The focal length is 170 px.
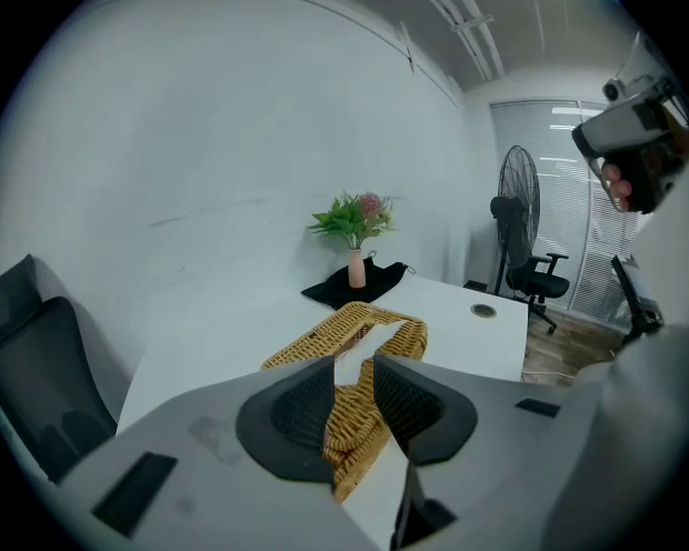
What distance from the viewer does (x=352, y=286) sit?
1.810 ft

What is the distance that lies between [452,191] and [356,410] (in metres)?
1.59

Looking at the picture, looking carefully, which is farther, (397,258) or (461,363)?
(397,258)

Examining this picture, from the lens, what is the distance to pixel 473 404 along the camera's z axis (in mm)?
44

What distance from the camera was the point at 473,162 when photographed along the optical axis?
1.47m

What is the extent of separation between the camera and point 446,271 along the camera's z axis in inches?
53.35

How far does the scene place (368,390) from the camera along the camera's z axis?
0.422ft

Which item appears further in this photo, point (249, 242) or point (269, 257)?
point (269, 257)

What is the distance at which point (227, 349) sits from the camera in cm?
31.3

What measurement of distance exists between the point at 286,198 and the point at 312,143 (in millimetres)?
212

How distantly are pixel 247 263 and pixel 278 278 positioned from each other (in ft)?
0.34

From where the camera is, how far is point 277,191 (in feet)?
1.46

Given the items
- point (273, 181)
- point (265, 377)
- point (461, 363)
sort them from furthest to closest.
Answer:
point (273, 181) > point (461, 363) > point (265, 377)

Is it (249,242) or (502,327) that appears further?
(249,242)

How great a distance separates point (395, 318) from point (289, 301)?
1.216ft

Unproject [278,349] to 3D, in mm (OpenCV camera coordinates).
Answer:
(-135, 151, 315)

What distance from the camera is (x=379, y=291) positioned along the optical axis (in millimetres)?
498

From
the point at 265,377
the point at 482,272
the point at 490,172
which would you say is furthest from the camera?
the point at 482,272

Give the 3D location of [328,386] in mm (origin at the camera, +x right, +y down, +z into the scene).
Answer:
(-11, 72, 98)

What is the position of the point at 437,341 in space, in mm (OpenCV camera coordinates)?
(180, 129, 288)

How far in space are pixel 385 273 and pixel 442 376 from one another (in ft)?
1.83

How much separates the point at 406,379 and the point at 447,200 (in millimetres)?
1439

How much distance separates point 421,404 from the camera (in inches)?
2.44
